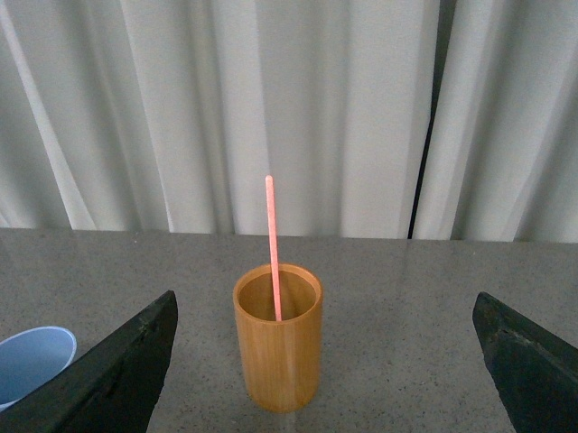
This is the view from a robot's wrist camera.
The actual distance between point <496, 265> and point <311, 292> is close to 37.6 centimeters.
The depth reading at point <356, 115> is 53.1 centimeters.
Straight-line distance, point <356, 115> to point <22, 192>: 62.1 centimeters.
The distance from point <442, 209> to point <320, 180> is 21.2 centimeters.
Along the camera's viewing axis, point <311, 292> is 34.5 centimeters out.
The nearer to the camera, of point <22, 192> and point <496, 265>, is point <496, 265>.
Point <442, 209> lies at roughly 60.3 centimeters from the camera.
